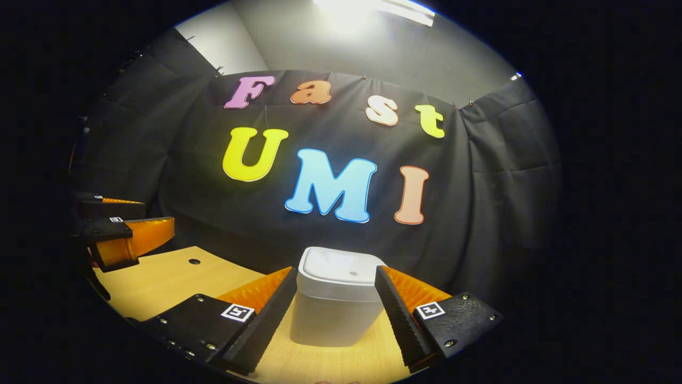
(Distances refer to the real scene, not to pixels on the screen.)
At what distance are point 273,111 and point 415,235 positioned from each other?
3.256 feet

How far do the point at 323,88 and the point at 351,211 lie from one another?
2.548ft

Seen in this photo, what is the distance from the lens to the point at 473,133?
750mm

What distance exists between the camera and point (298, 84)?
0.765 m

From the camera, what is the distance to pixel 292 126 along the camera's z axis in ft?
2.402

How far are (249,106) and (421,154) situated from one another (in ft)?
3.164

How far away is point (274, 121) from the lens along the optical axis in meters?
0.723

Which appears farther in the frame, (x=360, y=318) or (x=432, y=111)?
(x=432, y=111)

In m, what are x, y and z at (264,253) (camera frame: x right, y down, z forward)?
(-0.329, 0.283, 0.660)

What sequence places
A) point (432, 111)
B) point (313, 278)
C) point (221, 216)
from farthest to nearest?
point (432, 111), point (221, 216), point (313, 278)

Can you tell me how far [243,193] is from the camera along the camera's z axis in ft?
2.205

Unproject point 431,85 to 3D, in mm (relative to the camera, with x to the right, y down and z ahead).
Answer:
(710, -957, 881)

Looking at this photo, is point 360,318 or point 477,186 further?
point 477,186

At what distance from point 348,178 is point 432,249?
0.573m

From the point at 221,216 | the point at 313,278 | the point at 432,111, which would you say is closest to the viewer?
the point at 313,278

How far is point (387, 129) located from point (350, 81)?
1.461ft

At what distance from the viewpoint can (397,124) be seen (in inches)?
31.41

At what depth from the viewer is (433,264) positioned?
2.311ft

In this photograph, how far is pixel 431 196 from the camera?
0.765 m

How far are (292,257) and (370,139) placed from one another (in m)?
0.708

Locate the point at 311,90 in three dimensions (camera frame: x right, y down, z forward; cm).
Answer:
(-15.0, -67.1, 77.2)

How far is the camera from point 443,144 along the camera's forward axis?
2.659 feet
